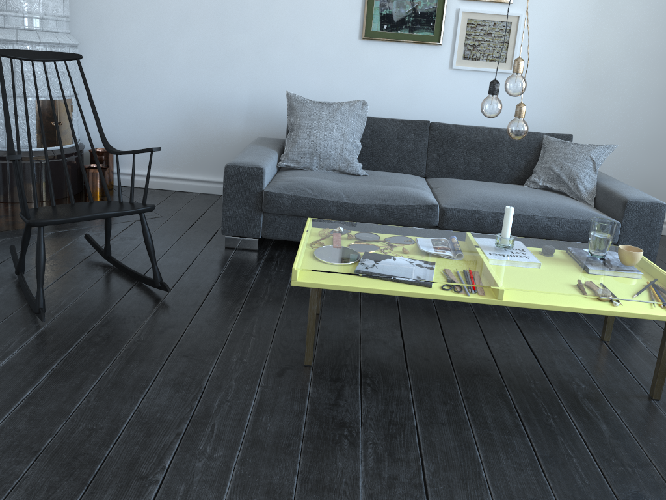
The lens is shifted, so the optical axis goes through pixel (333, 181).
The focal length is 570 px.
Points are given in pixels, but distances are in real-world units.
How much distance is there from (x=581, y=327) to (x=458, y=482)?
4.19 ft

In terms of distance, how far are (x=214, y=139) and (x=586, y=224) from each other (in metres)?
2.57

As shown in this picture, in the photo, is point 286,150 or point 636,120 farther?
point 636,120

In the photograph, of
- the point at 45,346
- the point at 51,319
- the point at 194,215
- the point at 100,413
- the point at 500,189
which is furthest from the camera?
the point at 194,215

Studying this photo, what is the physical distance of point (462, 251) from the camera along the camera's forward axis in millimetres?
11288

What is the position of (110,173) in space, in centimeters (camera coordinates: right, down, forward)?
(-162, -6, 417)

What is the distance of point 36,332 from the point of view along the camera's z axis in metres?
2.15

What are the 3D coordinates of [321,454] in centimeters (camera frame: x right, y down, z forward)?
(-3, 77, 162)

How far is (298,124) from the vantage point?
3.54 meters

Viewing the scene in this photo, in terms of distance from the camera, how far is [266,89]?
413 centimetres

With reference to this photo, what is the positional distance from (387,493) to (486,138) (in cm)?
263

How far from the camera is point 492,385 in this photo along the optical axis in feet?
6.74

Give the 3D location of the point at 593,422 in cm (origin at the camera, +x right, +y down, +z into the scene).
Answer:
(86, 79, 188)

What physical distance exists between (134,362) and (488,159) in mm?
2540

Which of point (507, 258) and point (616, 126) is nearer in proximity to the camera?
point (616, 126)

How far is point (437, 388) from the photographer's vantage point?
200 cm

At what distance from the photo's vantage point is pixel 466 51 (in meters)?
4.01

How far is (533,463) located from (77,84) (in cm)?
357

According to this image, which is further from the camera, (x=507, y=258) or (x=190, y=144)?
(x=507, y=258)

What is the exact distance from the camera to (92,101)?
2.78 meters

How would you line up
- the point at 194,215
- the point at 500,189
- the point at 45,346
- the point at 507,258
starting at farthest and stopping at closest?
the point at 507,258 > the point at 194,215 > the point at 500,189 > the point at 45,346

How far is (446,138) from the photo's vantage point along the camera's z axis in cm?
375

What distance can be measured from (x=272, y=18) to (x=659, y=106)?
279 centimetres
